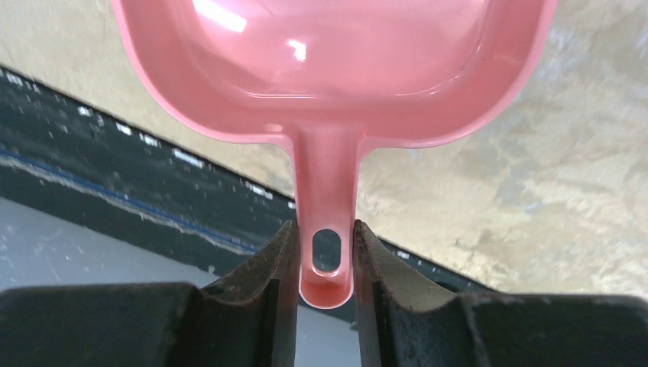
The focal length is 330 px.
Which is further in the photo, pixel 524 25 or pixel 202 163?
pixel 202 163

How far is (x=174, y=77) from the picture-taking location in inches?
5.01

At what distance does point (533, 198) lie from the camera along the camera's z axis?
19.7cm

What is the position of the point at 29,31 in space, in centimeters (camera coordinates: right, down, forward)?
(-13.9, -7.2, 15.2)

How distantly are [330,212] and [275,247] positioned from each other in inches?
1.42

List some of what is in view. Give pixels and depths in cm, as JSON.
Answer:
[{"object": "dustpan", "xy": [344, 69], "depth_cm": 14.4}]

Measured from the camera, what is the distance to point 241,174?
204 mm

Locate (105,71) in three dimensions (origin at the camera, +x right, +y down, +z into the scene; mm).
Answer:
(-111, -58, 163)

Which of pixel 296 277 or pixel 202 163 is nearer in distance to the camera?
pixel 296 277

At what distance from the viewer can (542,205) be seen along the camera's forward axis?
20.0cm

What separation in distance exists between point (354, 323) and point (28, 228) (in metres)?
0.279

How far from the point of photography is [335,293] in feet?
0.479

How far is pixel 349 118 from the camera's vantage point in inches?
5.33

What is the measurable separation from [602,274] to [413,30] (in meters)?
0.238

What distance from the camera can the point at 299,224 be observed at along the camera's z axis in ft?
0.462

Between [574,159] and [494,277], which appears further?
[494,277]

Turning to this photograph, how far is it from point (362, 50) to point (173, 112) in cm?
8.0

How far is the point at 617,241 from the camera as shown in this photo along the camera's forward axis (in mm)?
217
